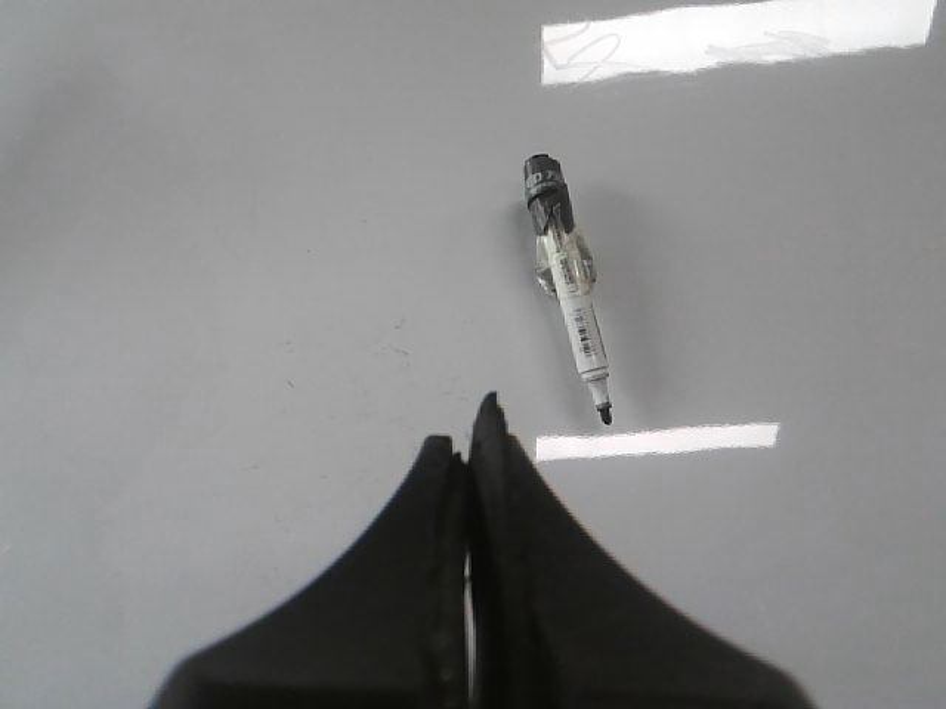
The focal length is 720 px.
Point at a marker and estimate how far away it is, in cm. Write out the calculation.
Location: (566, 272)
Edges: (533, 157), (609, 424)
Apparent span = sqrt((609 - 533)^2 + (424 - 157)^2) = 278 px
True span: about 13.6 cm
Depth = focal length * true span / apparent span = 720 * 13.6 / 278 = 35.2 cm
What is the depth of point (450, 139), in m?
0.40
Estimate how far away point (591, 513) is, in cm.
35.0
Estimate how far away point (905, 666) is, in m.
0.33
